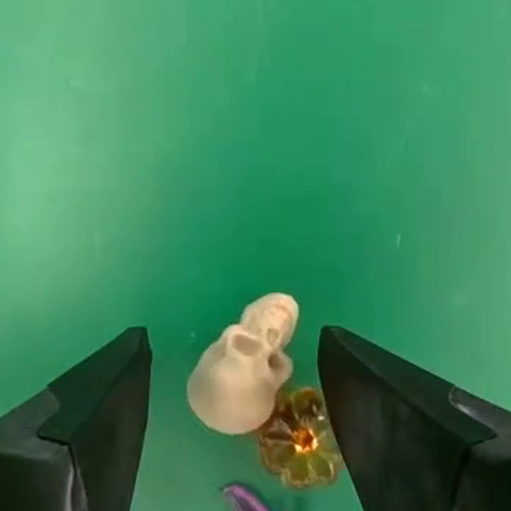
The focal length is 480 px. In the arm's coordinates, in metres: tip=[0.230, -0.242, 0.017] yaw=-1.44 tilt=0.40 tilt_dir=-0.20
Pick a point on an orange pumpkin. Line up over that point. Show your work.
Orange pumpkin: pixel (300, 443)
Spot straight below the gripper: (234, 350)
Offset right in the picture ≈ 0.017 m
Offset up in the picture ≈ -0.023 m
Picture right, in the arm's axes = (cos(yaw), sin(yaw)) = (cos(-1.44), sin(-1.44)) = (0.130, -0.991)
Picture up, in the arm's axes = (-sin(yaw), cos(yaw)) = (0.991, 0.130)
Move = offset right * picture right + offset up * picture up = 0.017 * (0.130, -0.991) + (-0.023) * (0.991, 0.130) = (-0.021, -0.020) m
Goal = tip + move = (0.230, -0.242) + (-0.021, -0.020) = (0.209, -0.262) m
Distance to move = sqrt((-0.021)^2 + (-0.020)^2) = 0.029 m
Already lined up (within 0.02 m)? 0.029 >= 0.02, so no
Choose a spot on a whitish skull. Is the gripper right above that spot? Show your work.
Whitish skull: pixel (239, 377)
Spot straight below the gripper: (234, 350)
Offset right in the picture ≈ 0.000 m
Offset up in the picture ≈ -0.005 m
Picture right, in the arm's axes = (cos(yaw), sin(yaw)) = (cos(-1.44), sin(-1.44)) = (0.130, -0.991)
Picture up, in the arm's axes = (-sin(yaw), cos(yaw)) = (0.991, 0.130)
Move = offset right * picture right + offset up * picture up = 0.000 * (0.130, -0.991) + (-0.005) * (0.991, 0.130) = (-0.005, -0.001) m
Goal = tip + move = (0.230, -0.242) + (-0.005, -0.001) = (0.225, -0.243) m
Distance to move = sqrt((-0.005)^2 + (-0.001)^2) = 0.005 m
Lined up (within 0.02 m)? 0.005 < 0.02, so yes
